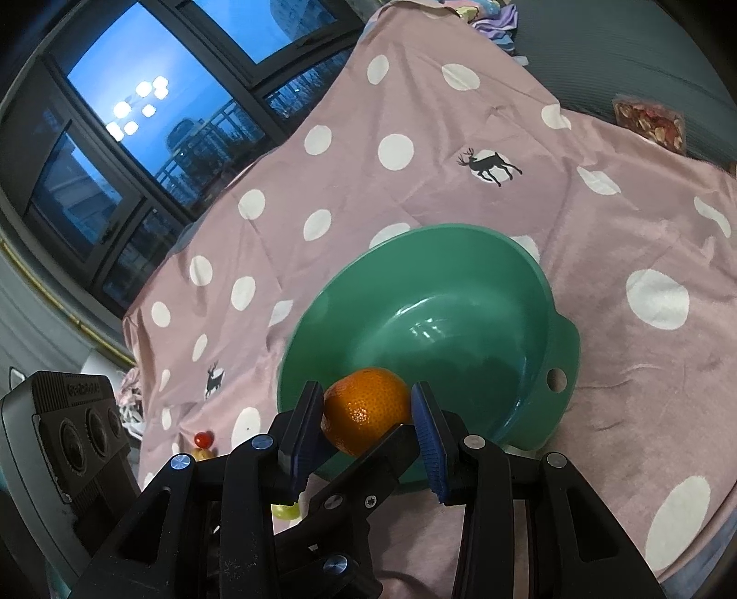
**What depth does the camera see the empty green bowl at x=461, y=231 at?**
About 209 mm.

**Depth of the spot at pixel x=331, y=418 from the viewer?**
About 119 mm.

